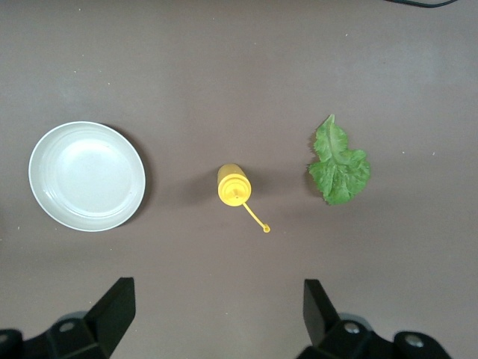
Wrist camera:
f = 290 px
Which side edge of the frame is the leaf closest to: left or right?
Right.
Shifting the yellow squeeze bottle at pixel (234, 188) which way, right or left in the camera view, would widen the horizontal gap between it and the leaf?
Left.
